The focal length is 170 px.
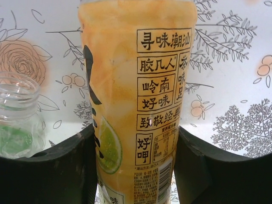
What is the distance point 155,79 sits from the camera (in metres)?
0.072

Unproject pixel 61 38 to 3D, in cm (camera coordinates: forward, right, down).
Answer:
(12.6, -5.6, -4.9)

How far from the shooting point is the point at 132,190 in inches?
3.69

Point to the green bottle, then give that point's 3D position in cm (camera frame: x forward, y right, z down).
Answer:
(17, 119), at (15.5, -11.0, 1.6)

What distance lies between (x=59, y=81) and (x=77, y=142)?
7.2 centimetres

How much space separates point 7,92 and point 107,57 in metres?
0.125

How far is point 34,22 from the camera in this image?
0.122 metres

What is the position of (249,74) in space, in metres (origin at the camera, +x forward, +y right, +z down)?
(0.135, 0.094, -0.022)

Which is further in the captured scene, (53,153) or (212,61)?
(212,61)

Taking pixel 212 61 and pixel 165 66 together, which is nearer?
pixel 165 66

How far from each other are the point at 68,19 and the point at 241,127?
174 mm

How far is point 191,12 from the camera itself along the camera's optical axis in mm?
71

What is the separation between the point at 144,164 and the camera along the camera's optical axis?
8.8cm

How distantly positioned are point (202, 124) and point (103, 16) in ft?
0.420

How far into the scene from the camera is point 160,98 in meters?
0.076

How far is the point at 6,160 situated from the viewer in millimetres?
34

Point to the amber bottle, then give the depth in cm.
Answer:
(136, 76), 7.1 cm

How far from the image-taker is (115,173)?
92mm
